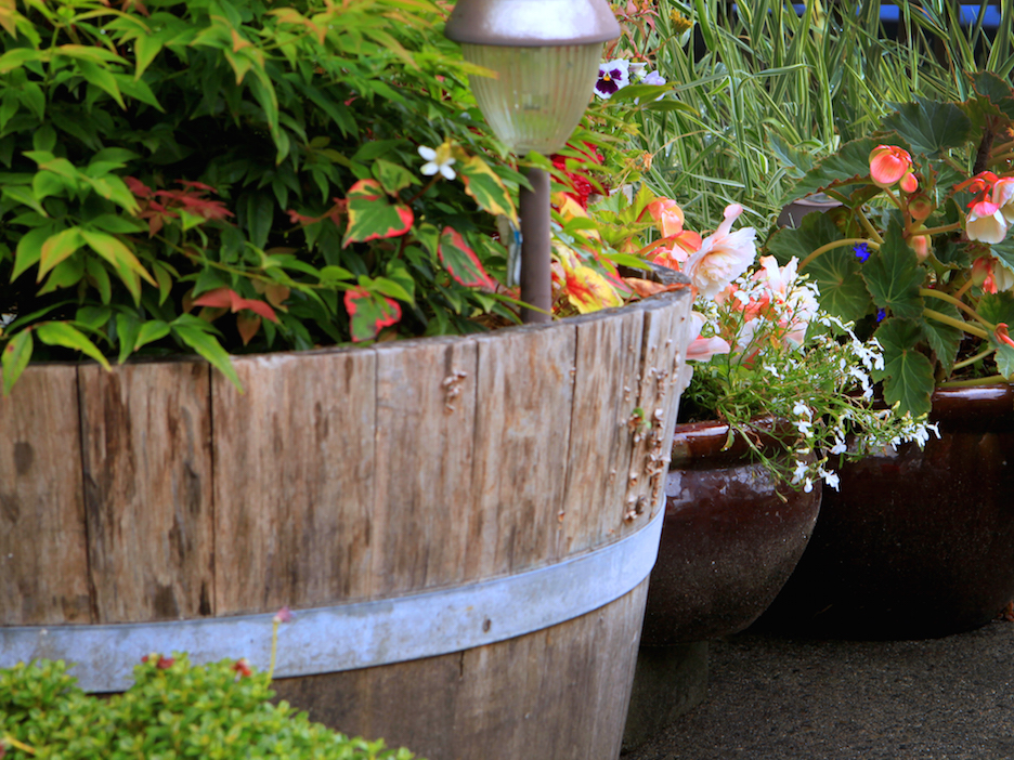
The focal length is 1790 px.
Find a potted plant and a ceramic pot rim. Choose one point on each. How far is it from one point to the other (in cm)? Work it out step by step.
Potted plant: at (964, 341), depth ≈ 230.5 cm
Ceramic pot rim: at (715, 441), depth ≈ 191.9 cm
Offset in the image plane ≈ 36.3 cm
Depth offset = 230.5 − 191.9 = 38.6 cm
Straight-line distance = √(offset in the image plane² + depth offset²) = √(36.3² + 38.6²) = 53.0 cm
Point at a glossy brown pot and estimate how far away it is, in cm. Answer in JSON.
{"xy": [924, 533], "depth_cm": 218.4}
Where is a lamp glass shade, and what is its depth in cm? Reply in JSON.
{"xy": [534, 91], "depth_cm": 148.8}
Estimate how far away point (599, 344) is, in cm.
151.2
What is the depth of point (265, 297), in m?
1.432
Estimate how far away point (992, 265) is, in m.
2.085
